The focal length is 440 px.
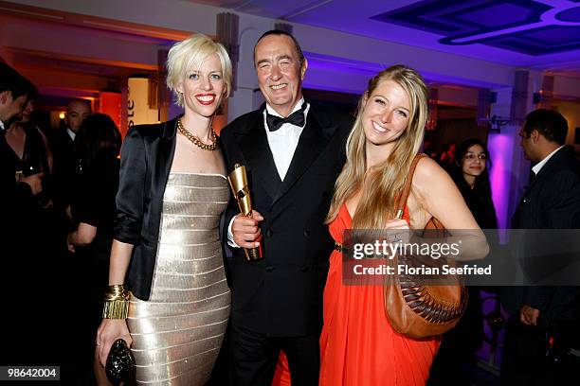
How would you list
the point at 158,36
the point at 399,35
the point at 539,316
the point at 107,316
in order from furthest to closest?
the point at 399,35, the point at 158,36, the point at 539,316, the point at 107,316

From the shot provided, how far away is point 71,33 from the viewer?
843cm

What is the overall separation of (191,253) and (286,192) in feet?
1.72

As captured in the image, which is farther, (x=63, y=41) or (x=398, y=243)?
(x=63, y=41)

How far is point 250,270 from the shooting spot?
2.17 metres

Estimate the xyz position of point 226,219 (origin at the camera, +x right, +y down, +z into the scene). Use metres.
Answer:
(-0.31, 0.13, 2.14)

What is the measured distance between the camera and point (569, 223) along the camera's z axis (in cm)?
311

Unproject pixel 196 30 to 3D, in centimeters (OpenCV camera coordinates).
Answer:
(-137, -239, 641)

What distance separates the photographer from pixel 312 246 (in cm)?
214

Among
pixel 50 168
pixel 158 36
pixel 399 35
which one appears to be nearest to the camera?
pixel 50 168

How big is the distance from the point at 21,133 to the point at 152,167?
10.9 ft

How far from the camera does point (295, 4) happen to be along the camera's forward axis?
20.5 ft

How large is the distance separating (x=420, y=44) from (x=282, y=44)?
23.7 feet

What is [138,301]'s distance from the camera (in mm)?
1924

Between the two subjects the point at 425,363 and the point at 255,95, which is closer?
the point at 425,363

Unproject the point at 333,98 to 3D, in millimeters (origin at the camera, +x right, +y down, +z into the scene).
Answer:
(1449, -3168, 14641)

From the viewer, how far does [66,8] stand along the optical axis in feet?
18.1

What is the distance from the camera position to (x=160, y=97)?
323 inches

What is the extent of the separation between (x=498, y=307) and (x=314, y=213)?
10.5 feet

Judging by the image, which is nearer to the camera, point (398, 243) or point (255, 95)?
point (398, 243)

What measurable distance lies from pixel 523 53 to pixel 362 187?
889cm

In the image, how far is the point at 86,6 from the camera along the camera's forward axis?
5633 millimetres

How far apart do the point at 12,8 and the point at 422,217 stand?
578 centimetres
